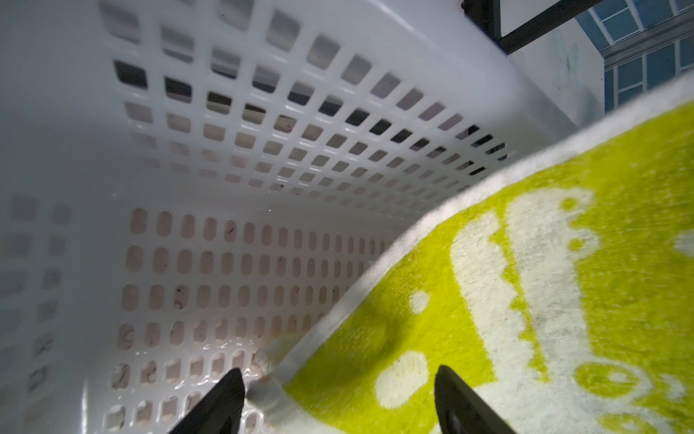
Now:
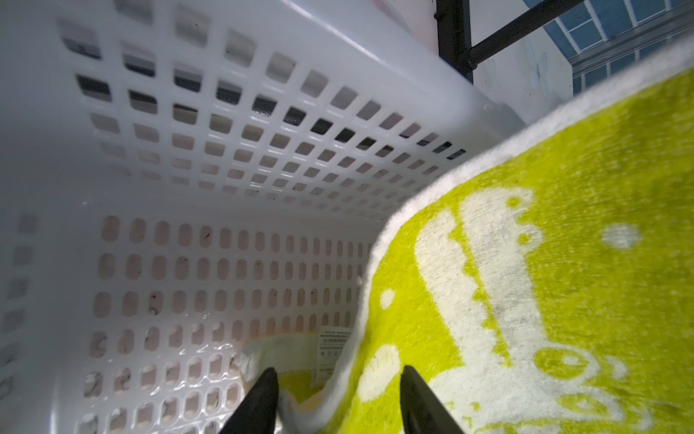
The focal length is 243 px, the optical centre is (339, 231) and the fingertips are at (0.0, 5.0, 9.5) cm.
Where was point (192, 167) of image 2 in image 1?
[221, 159]
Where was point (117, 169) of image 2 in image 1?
[146, 161]
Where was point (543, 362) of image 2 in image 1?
[585, 378]
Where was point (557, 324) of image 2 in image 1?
[606, 337]
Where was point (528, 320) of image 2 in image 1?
[572, 332]
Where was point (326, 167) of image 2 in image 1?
[356, 161]
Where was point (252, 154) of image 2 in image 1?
[282, 146]
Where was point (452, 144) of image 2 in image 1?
[493, 138]
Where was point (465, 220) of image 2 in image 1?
[510, 222]
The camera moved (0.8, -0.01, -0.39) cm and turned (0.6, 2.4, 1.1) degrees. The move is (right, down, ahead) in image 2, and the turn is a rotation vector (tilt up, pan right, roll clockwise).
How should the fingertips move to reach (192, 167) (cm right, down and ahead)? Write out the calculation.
Match in image 1: (221, 159)
Lens distortion: small
Corrected for the turn = (221, 159) rotated by (-0.6, -2.4, -1.1) degrees = (207, 163)
Disparity in x = 207 - 192 = 15 px
Pixels from centre = 207 - 339 = -132 px
Depth = (focal length * move right - pixels from centre * move ahead) / disparity = (243 * 0.8 - (-132) * (-0.39)) / 15 = (194.4 - 51.48) / 15 = 142.92 / 15 = 9.5 cm
Right of the camera = (x - centre x) * depth / focal length = (192 - 339) * 9.5 / 243 = -5.7 cm
Down from the camera = (y - centre y) * depth / focal length = (167 - 231) * 9.5 / 243 = -2.5 cm
From the fingertips = (right, down, depth) - fingertips = (-5.7, -2.5, 9.5) - (0.0, 5.0, 9.5) = (-5.7, -7.5, 0.0) cm
Between the fingers? no
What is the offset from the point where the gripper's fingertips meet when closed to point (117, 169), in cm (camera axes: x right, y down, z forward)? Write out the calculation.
Match in image 1: (146, 161)
Lens distortion: small
Corrected for the turn = (146, 161) rotated by (-0.6, -2.4, -1.1) degrees = (128, 165)
Disparity in x = 128 - 117 = 11 px
Pixels from centre = 128 - 339 = -211 px
Depth = (focal length * move right - pixels from centre * move ahead) / disparity = (243 * 0.8 - (-211) * (-0.39)) / 11 = (194.4 - 82.29) / 11 = 112.11 / 11 = 10.2 cm
Right of the camera = (x - centre x) * depth / focal length = (117 - 339) * 10.2 / 243 = -9.3 cm
Down from the camera = (y - centre y) * depth / focal length = (169 - 231) * 10.2 / 243 = -2.6 cm
From the fingertips = (right, down, depth) - fingertips = (-9.3, -2.6, 10.2) - (0.0, 5.0, 9.5) = (-9.3, -7.6, 0.7) cm
Between the fingers? no
